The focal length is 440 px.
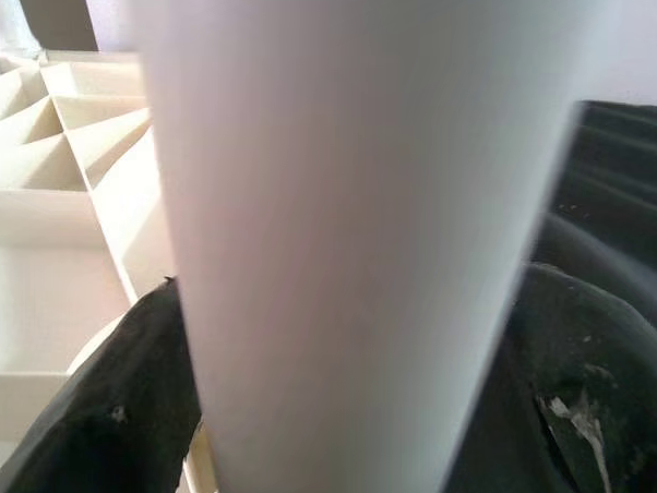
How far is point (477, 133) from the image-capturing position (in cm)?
5.0

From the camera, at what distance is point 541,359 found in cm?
7.1

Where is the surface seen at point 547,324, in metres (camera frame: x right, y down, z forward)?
(0.035, 0.013, 0.071)

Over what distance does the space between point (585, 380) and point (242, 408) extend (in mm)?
50

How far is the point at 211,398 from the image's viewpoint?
0.218 ft

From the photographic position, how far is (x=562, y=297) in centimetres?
7.1

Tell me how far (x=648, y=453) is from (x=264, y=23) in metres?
0.069

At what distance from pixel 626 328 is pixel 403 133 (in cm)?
4.4

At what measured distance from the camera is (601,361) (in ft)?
0.208

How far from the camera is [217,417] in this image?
0.219 ft

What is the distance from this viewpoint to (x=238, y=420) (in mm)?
63

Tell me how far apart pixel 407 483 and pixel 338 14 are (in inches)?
2.46

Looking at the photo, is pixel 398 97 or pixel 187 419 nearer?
pixel 398 97

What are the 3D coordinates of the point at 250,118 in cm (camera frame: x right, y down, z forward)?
(-0.9, -1.5, 5.1)

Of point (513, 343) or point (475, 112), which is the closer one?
point (475, 112)

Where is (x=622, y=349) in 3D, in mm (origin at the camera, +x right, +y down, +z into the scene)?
(41, 14, 61)

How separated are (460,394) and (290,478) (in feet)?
0.088

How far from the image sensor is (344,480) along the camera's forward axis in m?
0.061

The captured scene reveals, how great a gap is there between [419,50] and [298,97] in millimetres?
14

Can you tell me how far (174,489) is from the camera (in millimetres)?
67
